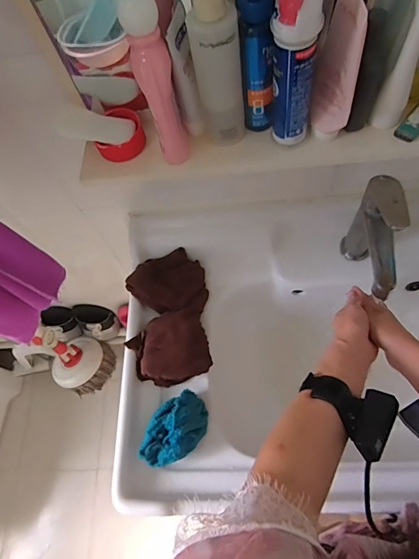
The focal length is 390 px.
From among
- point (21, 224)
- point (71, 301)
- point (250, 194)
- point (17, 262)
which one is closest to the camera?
point (17, 262)

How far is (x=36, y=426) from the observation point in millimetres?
1369

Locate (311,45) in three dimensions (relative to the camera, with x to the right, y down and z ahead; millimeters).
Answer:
(90, -207, 332)

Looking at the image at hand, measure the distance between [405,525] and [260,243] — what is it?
43.8cm

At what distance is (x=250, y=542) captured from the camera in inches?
10.50

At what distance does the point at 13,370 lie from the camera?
1.359 metres

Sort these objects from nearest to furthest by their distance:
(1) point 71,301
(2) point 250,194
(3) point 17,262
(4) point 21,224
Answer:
(3) point 17,262 < (2) point 250,194 < (4) point 21,224 < (1) point 71,301

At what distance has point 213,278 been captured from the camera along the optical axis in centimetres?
69.8

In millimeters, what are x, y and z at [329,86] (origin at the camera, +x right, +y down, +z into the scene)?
(126, -202, 395)

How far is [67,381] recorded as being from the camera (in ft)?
3.665

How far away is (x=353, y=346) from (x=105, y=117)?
41.9 centimetres

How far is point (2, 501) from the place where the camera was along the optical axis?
1.306m

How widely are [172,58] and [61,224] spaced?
882mm

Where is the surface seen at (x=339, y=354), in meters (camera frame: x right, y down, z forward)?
(0.160, 0.091, 0.478)

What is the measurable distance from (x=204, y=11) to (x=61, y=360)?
1.010m

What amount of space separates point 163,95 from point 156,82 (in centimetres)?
1.4

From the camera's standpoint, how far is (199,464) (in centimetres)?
58.8

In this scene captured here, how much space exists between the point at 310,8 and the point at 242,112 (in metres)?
0.134

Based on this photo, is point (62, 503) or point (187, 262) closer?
point (187, 262)

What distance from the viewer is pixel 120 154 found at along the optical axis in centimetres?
45.2

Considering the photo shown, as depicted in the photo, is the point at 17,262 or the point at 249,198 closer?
the point at 17,262

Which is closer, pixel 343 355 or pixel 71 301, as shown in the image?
pixel 343 355

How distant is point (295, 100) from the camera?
37.7cm
